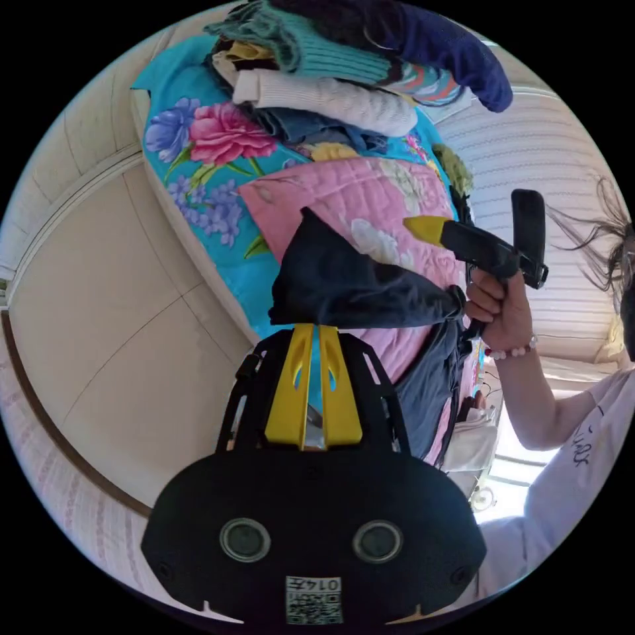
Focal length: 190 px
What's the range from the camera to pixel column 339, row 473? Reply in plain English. About 0.045 metres from the camera.
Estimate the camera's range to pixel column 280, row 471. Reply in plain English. Its depth is about 0.045 metres.
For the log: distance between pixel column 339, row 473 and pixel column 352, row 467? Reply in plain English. Around 0.004 metres.
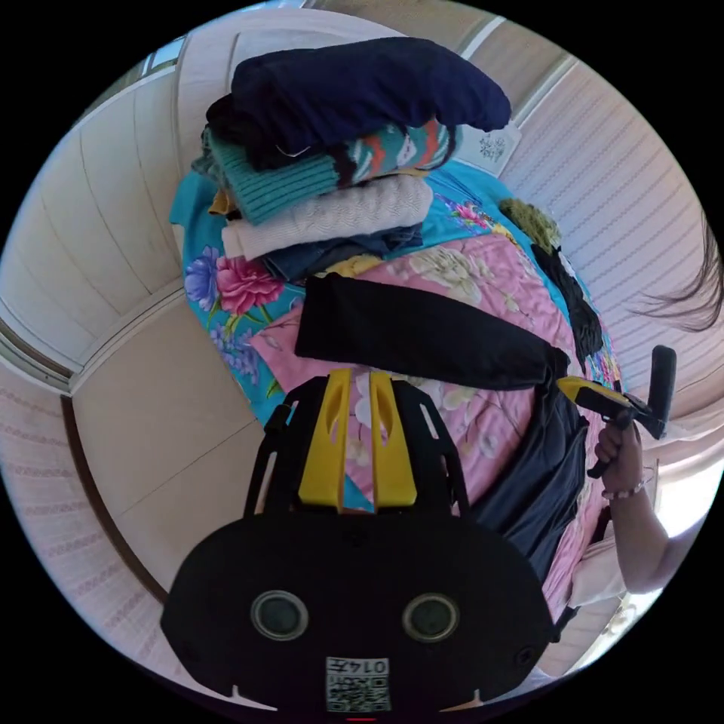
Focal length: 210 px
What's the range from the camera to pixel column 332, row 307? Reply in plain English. About 0.354 metres from the camera.
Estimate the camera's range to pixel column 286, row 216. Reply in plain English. Its depth is about 0.277 metres.
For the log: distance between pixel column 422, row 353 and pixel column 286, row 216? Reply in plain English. Around 0.330 metres.
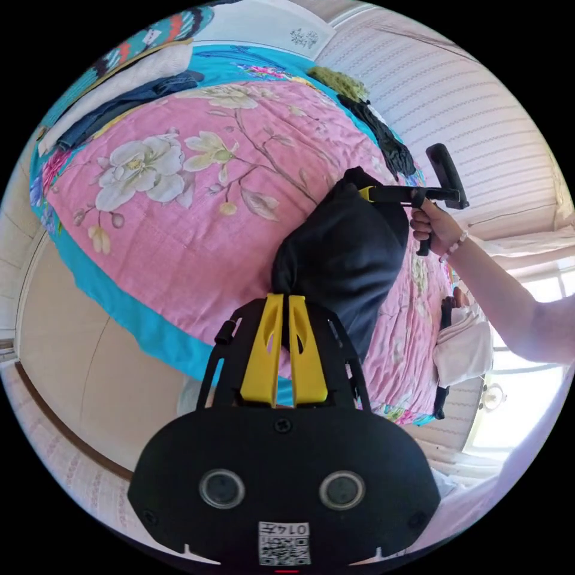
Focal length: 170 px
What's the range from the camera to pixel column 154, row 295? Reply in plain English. About 0.187 metres from the camera.
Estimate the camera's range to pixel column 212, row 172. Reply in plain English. Its depth is about 0.211 metres.
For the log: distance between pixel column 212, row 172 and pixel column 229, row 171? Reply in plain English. Around 0.029 metres.
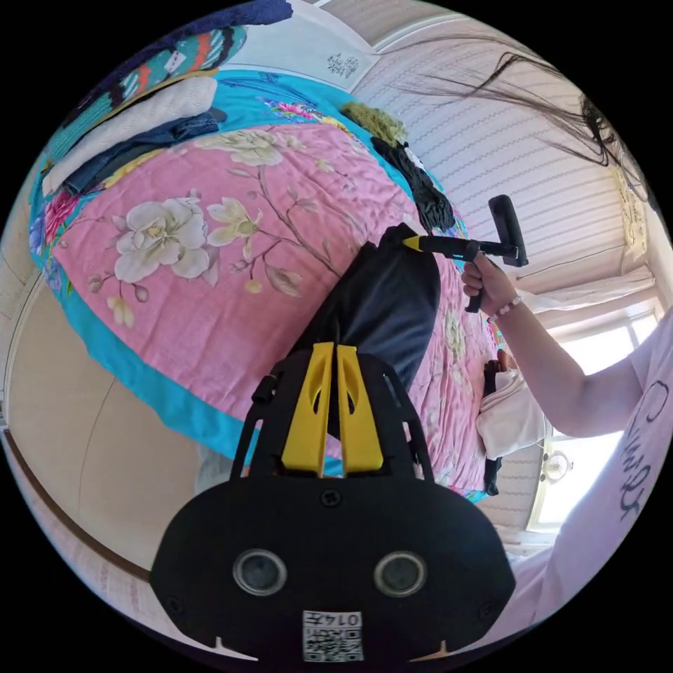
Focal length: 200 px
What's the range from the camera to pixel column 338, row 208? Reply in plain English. About 0.421 metres from the camera.
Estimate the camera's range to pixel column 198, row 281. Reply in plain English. Its depth is about 0.222 metres.
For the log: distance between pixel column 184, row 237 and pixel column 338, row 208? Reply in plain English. Around 0.358 metres.
